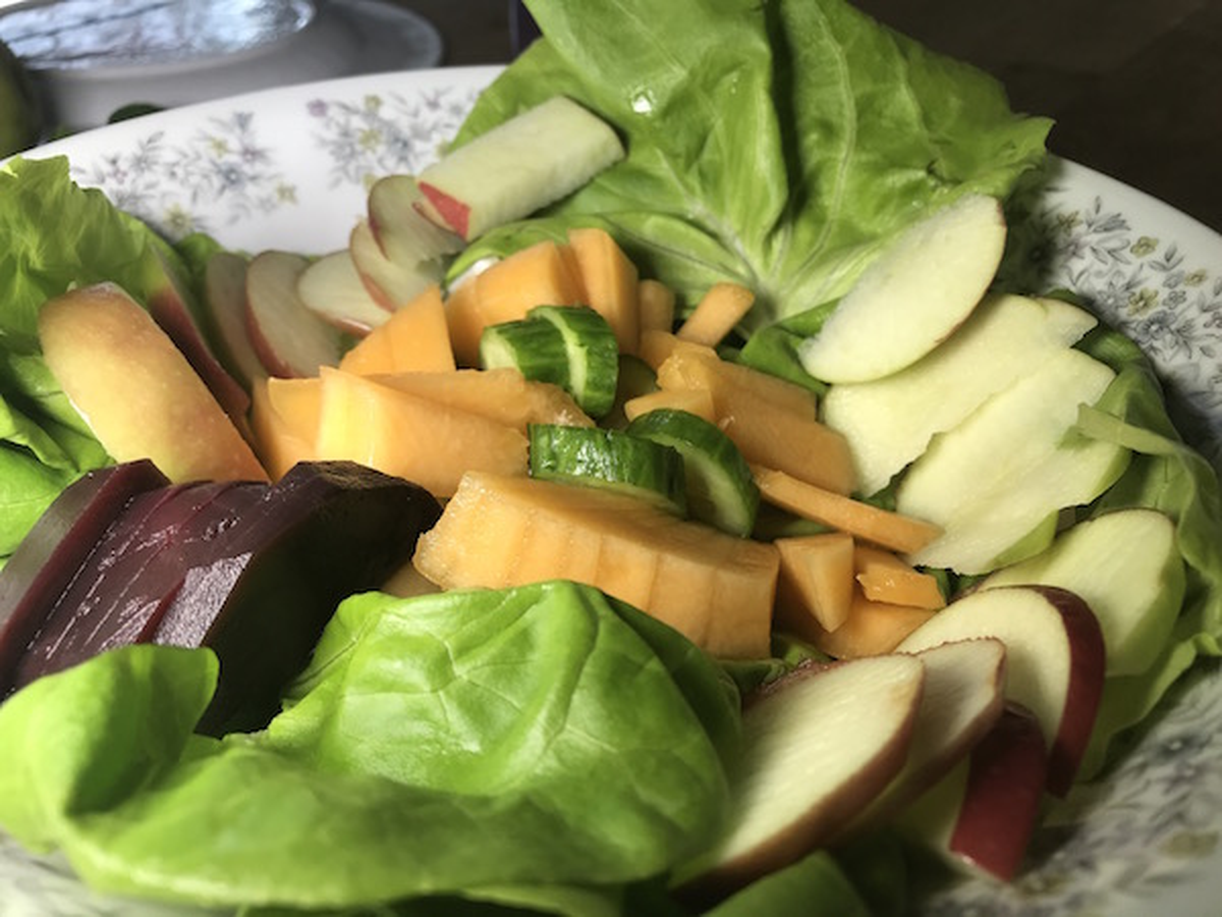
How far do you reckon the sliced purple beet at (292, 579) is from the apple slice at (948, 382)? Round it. About 14 centimetres apart.
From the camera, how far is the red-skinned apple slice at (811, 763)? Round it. The camera is 30 centimetres from the red-skinned apple slice at (811, 763).
